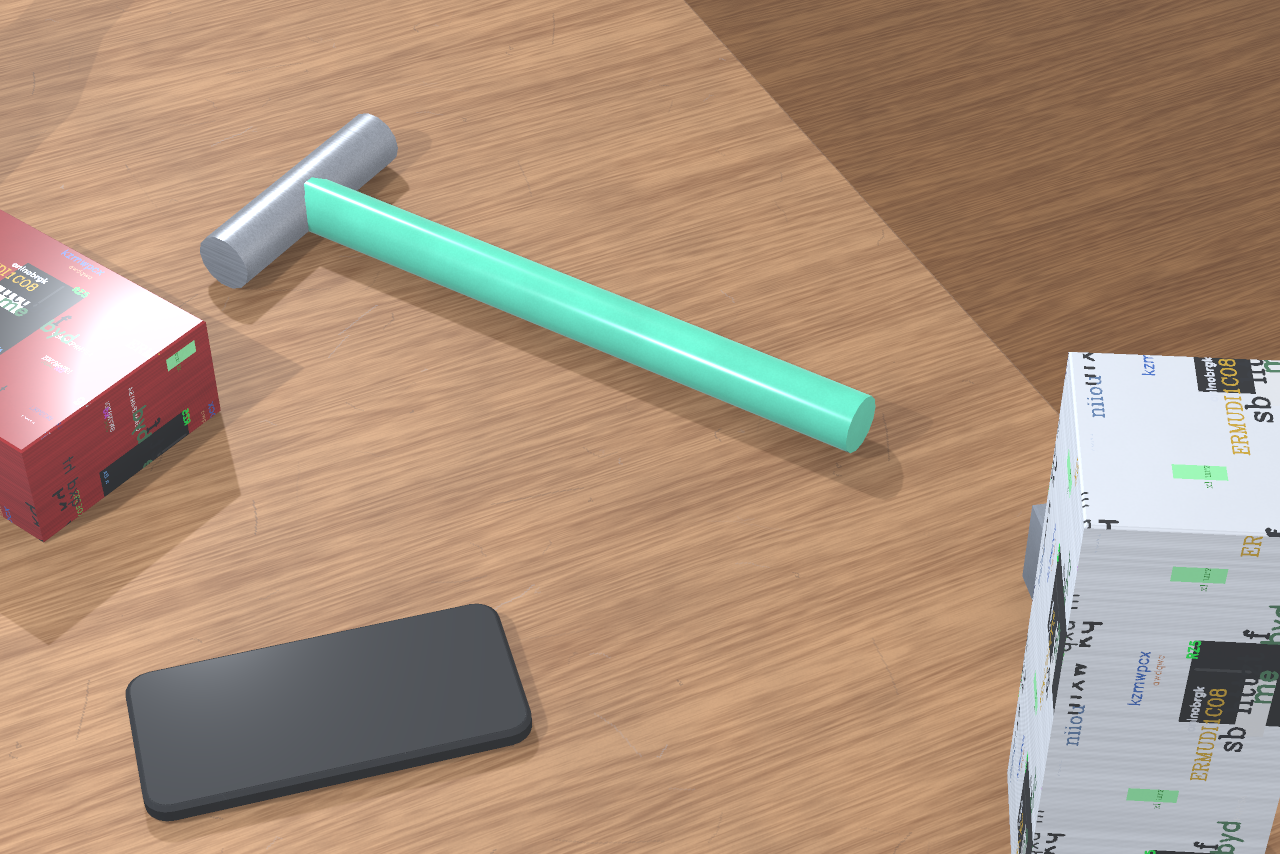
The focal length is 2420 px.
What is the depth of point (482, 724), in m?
0.872
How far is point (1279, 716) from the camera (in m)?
0.720
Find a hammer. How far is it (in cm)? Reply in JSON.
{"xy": [518, 287], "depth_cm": 103.5}
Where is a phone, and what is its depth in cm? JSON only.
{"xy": [325, 711], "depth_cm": 87.7}
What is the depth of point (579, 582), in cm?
93.5
